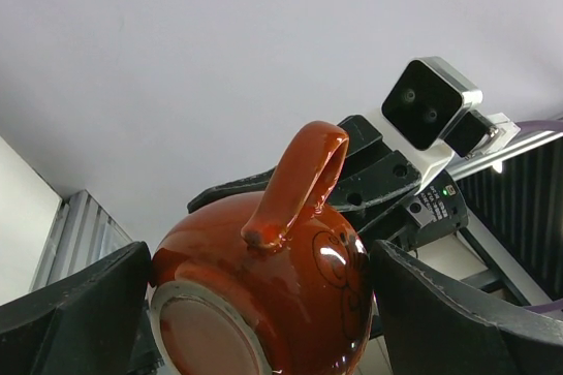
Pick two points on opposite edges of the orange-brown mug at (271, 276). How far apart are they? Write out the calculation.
Real span ≈ 7.2 cm
Endpoints: (153, 295), (365, 262)
Apparent span = sqrt((365 - 153)^2 + (295 - 262)^2) = 215 px
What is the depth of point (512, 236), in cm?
378.3
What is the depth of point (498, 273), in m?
3.870
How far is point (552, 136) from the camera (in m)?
0.776
